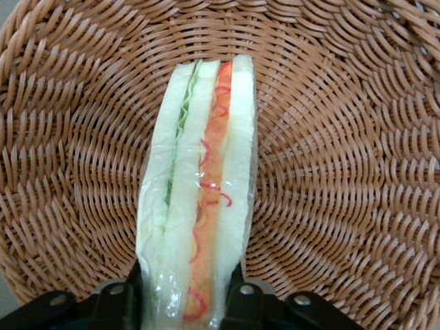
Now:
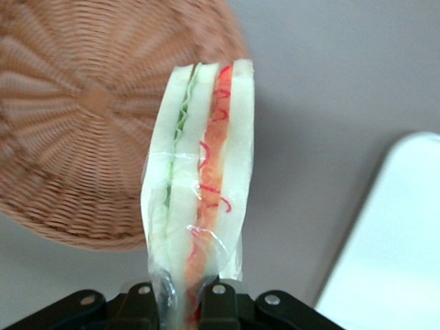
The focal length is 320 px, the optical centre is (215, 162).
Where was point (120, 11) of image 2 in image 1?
[295, 80]
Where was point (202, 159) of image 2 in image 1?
moved
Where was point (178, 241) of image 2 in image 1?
moved
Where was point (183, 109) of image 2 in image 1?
moved
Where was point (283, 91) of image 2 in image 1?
out of view
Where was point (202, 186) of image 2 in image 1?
moved
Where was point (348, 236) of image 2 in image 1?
out of view
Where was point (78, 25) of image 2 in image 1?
hidden
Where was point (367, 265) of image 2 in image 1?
out of view
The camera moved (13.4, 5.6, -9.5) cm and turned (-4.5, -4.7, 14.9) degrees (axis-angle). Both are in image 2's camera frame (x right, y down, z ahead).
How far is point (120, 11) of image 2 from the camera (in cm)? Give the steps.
Same point in image 1: (295, 80)
Lens distortion: small
Without the rotation = (295, 80) rotated by (4.5, 4.7, -14.9) degrees = (297, 28)
Parallax in x = 297 - 120 = 177 px
Pixels from centre = 297 - 215 = 82 px
Depth = (focal length × move right - pixels from centre × move ahead) / parallax = (320 × 13.4 - 82 × (-9.5)) / 177 = (4288 - (-779)) / 177 = 5067 / 177 = 28.6 cm
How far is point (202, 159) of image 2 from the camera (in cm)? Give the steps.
Same point in image 1: it moved, so can't triangulate
Estimated depth ≈ 14.9 cm
